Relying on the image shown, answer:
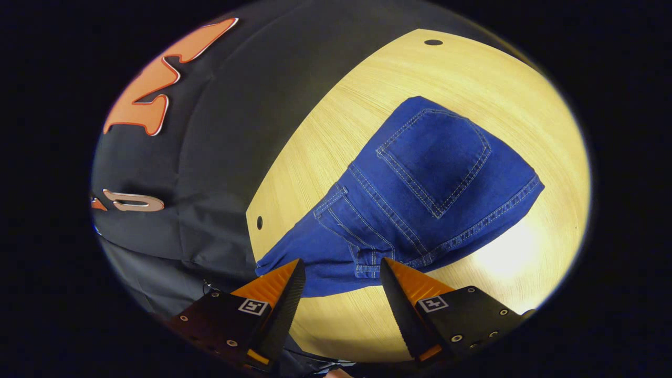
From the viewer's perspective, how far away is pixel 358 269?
217 millimetres

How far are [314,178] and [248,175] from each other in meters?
0.280

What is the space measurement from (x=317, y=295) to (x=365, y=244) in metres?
0.170

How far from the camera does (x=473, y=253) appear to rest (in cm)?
13.9

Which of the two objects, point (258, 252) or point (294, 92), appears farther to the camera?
point (258, 252)

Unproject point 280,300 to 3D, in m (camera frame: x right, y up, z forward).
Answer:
(-0.034, -0.072, 0.076)

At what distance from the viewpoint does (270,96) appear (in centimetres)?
30.8

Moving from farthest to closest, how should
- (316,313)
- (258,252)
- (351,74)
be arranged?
(258,252)
(351,74)
(316,313)

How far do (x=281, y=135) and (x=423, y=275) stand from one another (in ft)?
1.569

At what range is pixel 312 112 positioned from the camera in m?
0.444

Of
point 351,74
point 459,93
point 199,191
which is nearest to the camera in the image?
point 459,93

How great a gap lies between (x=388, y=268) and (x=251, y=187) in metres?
0.571

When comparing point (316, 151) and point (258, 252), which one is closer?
point (316, 151)

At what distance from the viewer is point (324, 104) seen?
1.314 ft

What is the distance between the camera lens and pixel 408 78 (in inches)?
9.39

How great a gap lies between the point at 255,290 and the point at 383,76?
1.475ft

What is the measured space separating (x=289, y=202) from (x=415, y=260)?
0.339 meters

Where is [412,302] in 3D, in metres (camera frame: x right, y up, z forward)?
(0.042, -0.070, 0.068)

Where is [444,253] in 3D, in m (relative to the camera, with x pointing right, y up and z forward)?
(0.119, -0.077, 0.148)

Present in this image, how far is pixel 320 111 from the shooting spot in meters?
0.410

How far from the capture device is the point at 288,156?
1.556 feet

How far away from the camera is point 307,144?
1.368ft

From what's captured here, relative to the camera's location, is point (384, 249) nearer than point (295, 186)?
Yes
